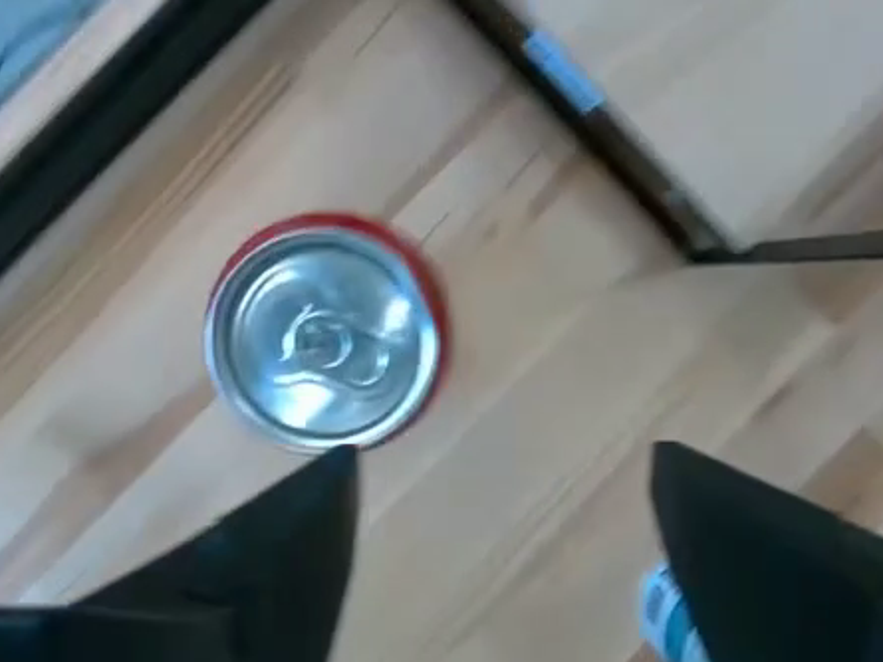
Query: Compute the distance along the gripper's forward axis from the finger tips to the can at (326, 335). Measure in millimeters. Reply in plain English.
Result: Ignoring sideways offset, the can at (326, 335) is ahead of the fingertips along the gripper's axis by 49 millimeters.
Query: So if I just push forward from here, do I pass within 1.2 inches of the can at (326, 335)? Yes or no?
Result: no
